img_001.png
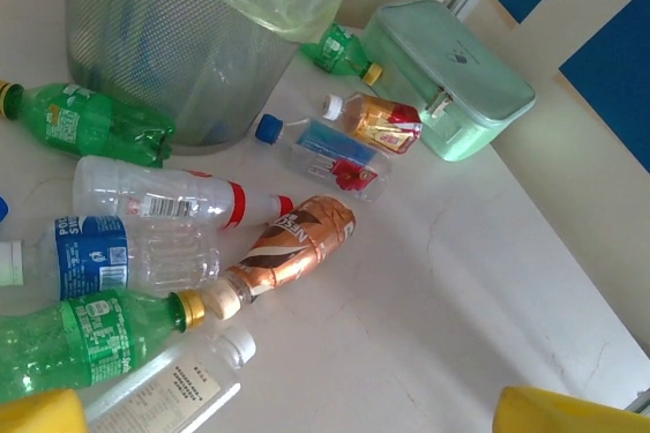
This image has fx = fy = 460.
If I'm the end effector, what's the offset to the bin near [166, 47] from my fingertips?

10 centimeters to the left / 6 centimeters up / 33 centimeters forward

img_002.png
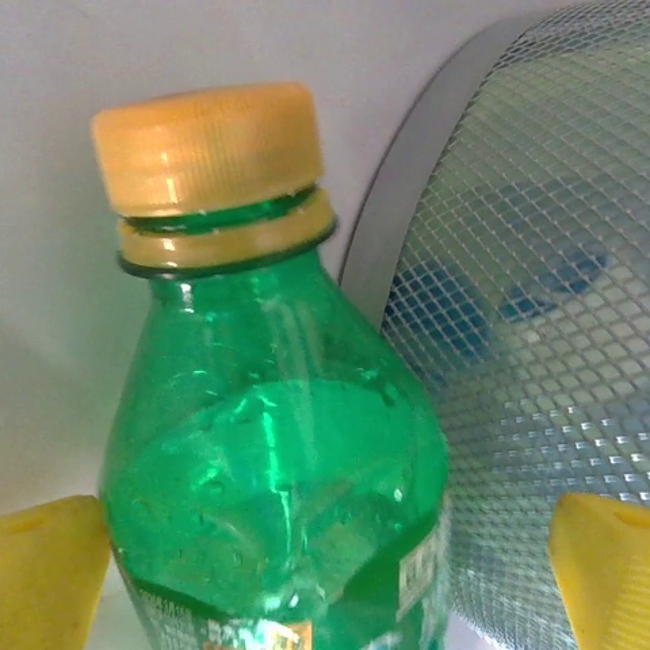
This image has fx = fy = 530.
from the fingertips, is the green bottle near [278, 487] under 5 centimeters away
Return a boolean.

true

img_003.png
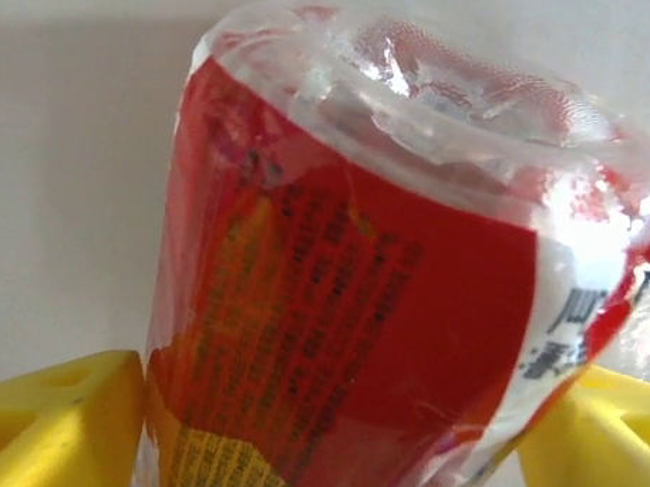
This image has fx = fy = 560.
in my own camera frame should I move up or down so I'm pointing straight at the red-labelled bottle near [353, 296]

up

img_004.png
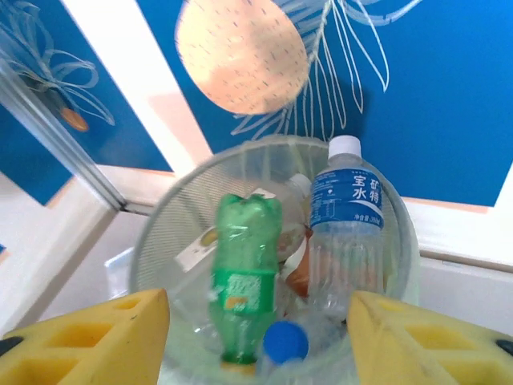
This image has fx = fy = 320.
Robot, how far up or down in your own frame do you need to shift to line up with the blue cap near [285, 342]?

12 centimeters down

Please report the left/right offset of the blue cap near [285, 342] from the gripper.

2 centimeters to the right

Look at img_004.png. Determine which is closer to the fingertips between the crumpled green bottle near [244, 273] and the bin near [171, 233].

the crumpled green bottle

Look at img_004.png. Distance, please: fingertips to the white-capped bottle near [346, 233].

approximately 17 centimeters

